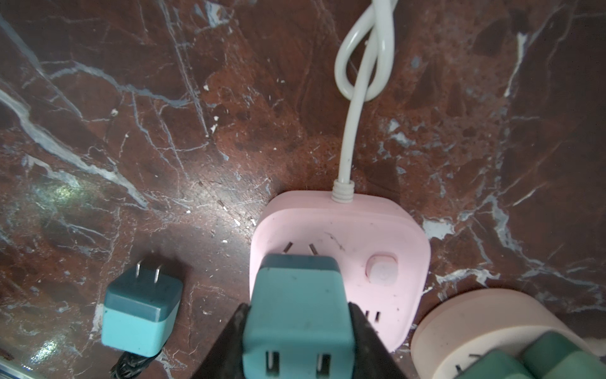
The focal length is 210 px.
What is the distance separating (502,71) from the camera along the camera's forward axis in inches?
4.32

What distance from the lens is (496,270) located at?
14.7cm

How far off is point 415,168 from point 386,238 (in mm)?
48

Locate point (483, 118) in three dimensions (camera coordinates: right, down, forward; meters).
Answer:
(0.104, -0.037, 0.117)

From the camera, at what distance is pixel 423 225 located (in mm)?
139

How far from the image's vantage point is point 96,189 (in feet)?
0.468

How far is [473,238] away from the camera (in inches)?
5.53

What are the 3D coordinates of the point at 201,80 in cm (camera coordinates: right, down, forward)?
(-5.2, -5.7, 11.8)

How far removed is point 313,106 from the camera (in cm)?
12.0

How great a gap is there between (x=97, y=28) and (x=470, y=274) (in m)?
0.267

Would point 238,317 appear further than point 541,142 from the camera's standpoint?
No

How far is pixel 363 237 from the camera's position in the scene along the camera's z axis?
10.8 centimetres

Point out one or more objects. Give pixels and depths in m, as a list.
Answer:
- teal plug (296, 312): 0.081 m
- pink power strip (344, 235): 0.109 m

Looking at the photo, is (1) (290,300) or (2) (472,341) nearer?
(1) (290,300)

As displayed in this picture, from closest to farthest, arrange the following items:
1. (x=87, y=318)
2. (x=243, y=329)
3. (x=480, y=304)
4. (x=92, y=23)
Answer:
(x=243, y=329) → (x=92, y=23) → (x=480, y=304) → (x=87, y=318)

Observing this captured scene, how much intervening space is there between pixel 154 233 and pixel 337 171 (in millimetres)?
133

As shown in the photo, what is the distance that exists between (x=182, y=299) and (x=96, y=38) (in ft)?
0.550

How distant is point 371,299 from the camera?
12.1 cm
